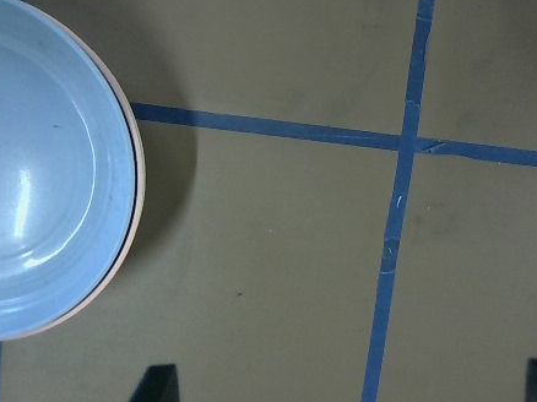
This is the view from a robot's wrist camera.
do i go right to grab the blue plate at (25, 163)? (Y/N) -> N
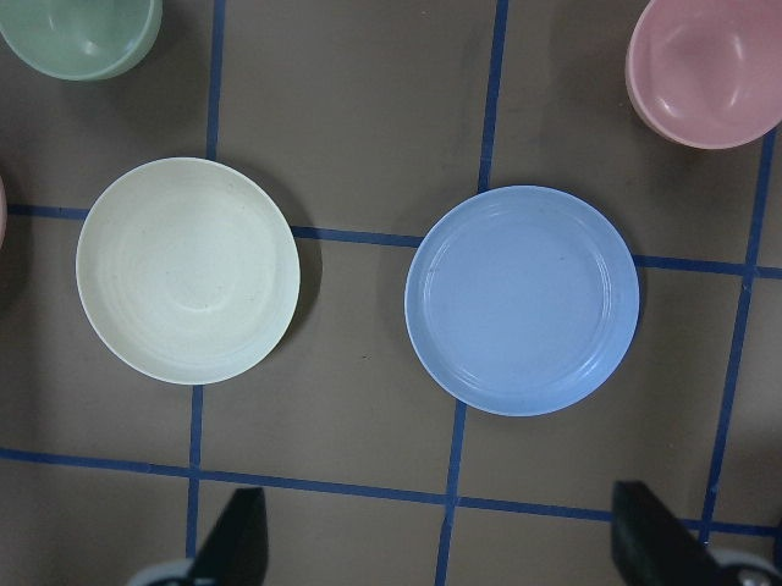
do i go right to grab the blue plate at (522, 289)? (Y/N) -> Y
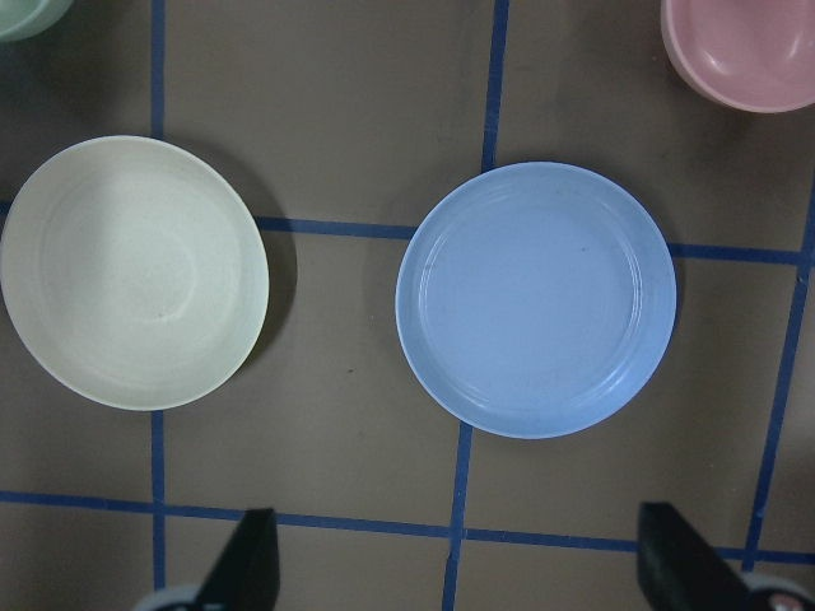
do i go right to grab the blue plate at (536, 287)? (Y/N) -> Y
